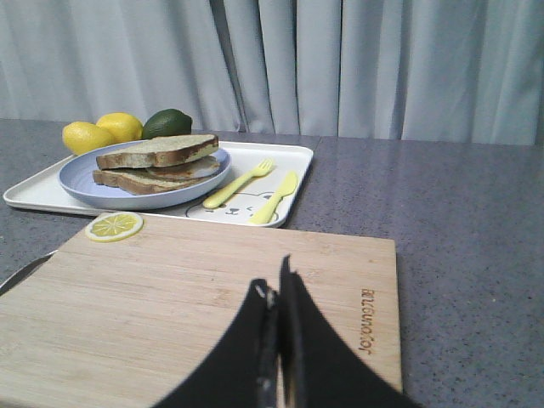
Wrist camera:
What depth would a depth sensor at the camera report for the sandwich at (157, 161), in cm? 50.6 centimetres
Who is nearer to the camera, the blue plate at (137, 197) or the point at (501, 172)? the blue plate at (137, 197)
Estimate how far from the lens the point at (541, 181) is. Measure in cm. 57.6 centimetres
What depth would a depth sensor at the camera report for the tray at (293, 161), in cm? 65.4 centimetres
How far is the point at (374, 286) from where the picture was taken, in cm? 35.3 centimetres
